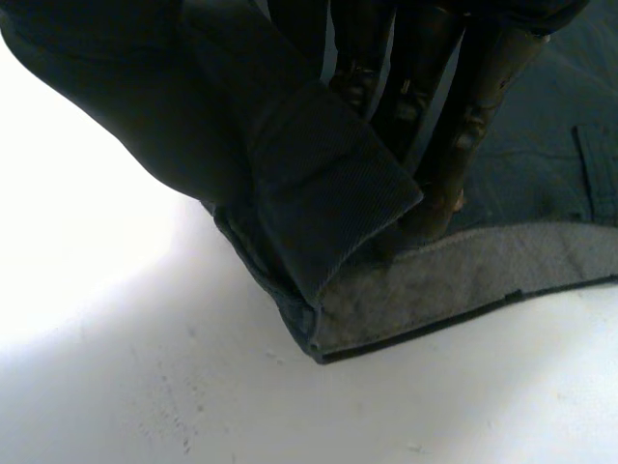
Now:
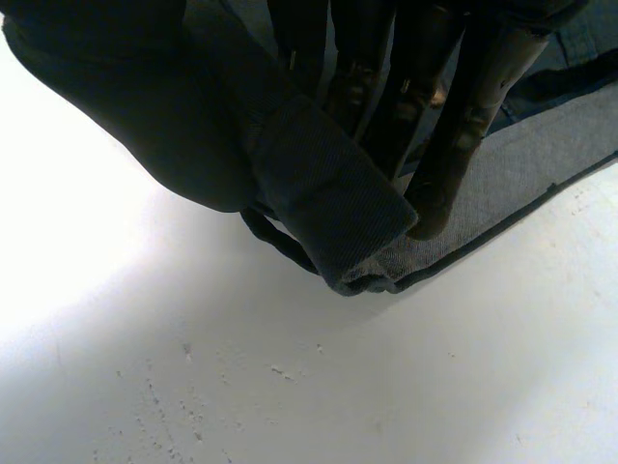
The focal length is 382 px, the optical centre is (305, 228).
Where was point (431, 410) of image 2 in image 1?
[409, 396]
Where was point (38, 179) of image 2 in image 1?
[64, 177]
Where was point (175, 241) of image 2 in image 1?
[184, 236]
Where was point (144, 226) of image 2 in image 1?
[157, 222]
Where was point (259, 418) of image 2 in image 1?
[253, 395]
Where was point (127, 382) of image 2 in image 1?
[140, 359]
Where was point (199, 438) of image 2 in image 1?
[201, 410]
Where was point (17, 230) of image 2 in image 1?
[47, 223]
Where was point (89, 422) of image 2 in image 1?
[107, 392]
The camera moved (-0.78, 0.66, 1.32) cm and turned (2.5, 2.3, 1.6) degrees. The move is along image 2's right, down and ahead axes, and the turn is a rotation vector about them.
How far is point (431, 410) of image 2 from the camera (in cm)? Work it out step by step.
In image 1: (409, 396)
Lens distortion: small
With the camera's turn undone = (409, 396) rotated by (-2.5, -2.3, -1.6) degrees = (400, 412)
Disparity in x = 400 - 431 = -31 px
Pixels from centre = 400 - 305 = 95 px
Depth = (focal length * move right - pixels from centre * move ahead) / disparity = (382 * (-0.78) - 95 * 1.32) / (-31) = (-297.96 - 125.4) / (-31) = -423.36 / (-31) = 13.7 cm
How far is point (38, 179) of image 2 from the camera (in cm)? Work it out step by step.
In image 1: (64, 177)
Lens distortion: small
With the camera's turn undone = (64, 177) rotated by (-2.5, -2.3, -1.6) degrees = (42, 200)
Disparity in y = 200 - 179 = 21 px
Pixels from centre = 200 - 228 = -28 px
Depth = (focal length * move down - pixels from centre * move ahead) / disparity = (382 * 0.66 - (-28) * 1.32) / 21 = (252.12 - (-36.96)) / 21 = 289.08 / 21 = 13.8 cm
